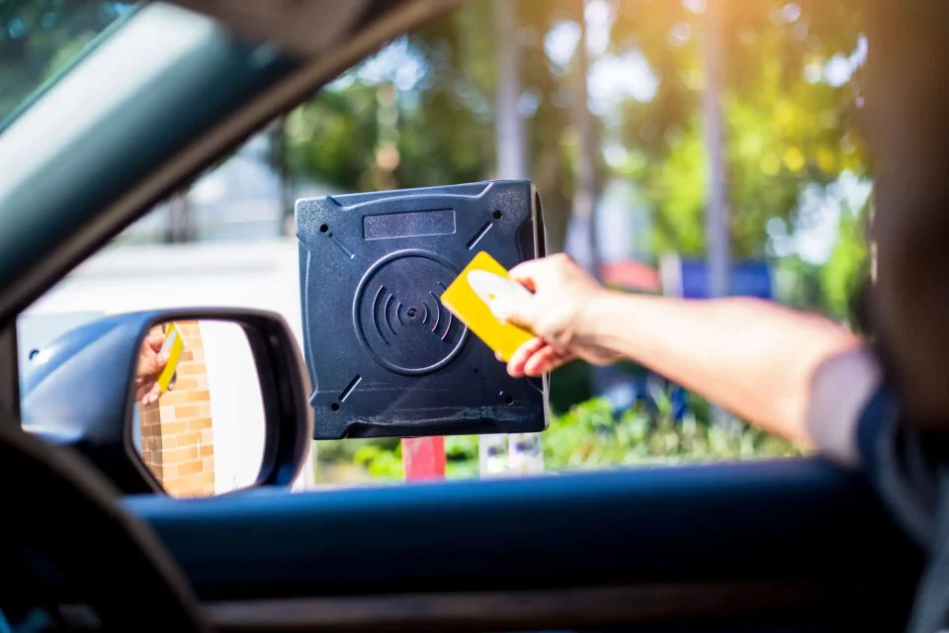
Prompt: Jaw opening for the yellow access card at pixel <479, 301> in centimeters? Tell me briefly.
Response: 5.5 cm

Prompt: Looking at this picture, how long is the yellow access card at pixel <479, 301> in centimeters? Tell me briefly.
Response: Approximately 7.8 cm.

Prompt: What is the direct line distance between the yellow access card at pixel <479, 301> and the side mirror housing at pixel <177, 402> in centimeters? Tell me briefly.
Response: Roughly 25.0 cm in a straight line.

